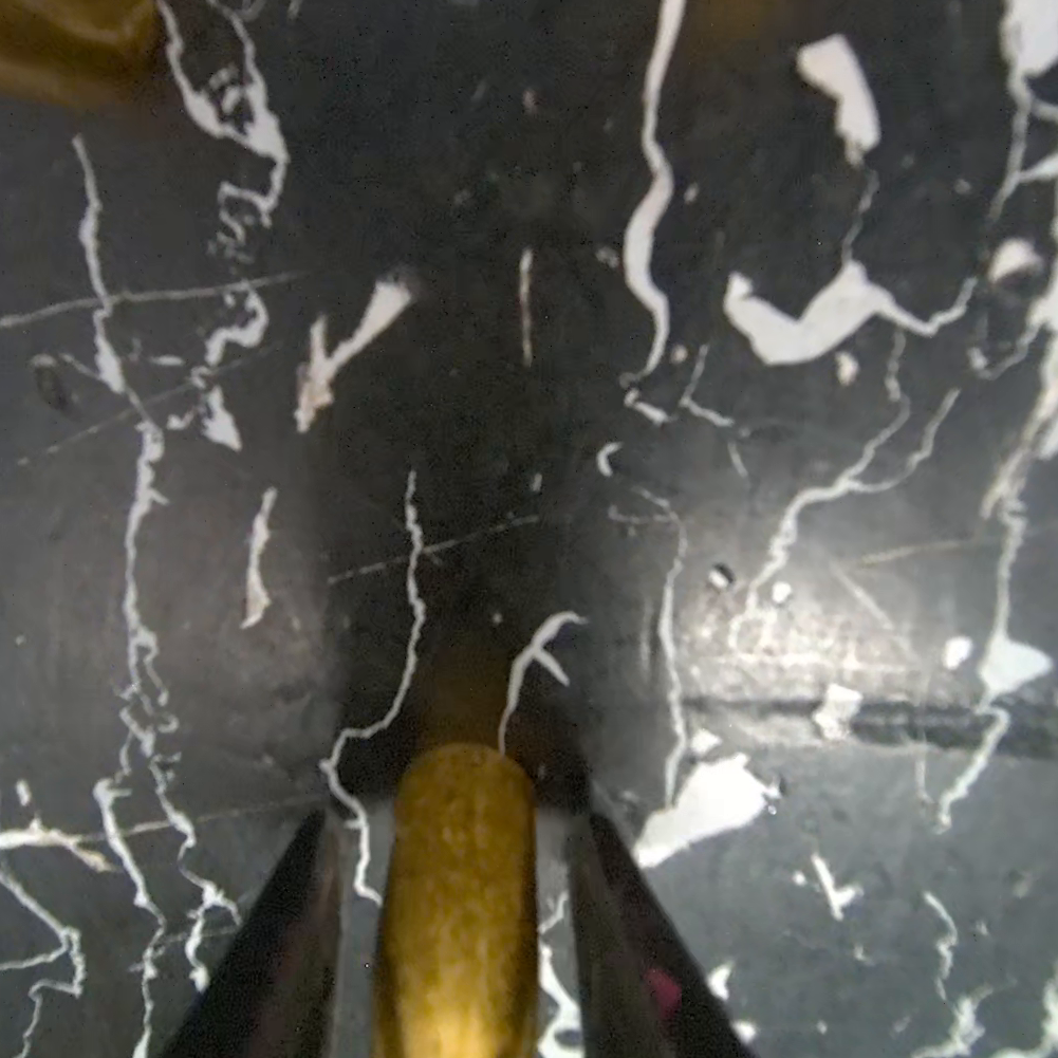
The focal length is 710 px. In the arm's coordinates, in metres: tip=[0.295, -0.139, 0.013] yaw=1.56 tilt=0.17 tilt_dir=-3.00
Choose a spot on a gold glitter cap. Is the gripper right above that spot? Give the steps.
Gold glitter cap: at (460, 923)
Where the gripper would land: (465, 855)
Gap right in the picture ~ 0.000 m
Gap up in the picture ~ 0.009 m (measured in the arm's xy plane; from this camera angle, the point appears below the landing spot)
Picture right, in the arm's axes = (cos(yaw), sin(yaw)) = (cos(1.56), sin(1.56)) = (0.011, 1.000)
Picture up, in the arm's axes = (-sin(yaw), cos(yaw)) = (-1.000, 0.011)
Move = gap right * picture right + gap up * picture up = 0.000 * (0.011, 1.000) + 0.009 * (-1.000, 0.011) = (-0.009, 0.000) m
Target = tip + move = (0.295, -0.139) + (-0.009, 0.000) = (0.286, -0.139) m
Distance to move = sqrt((-0.009)**2 + 0.000**2) = 0.009 m
Lined up (within 0.02 m)? 0.009 < 0.02, so yes
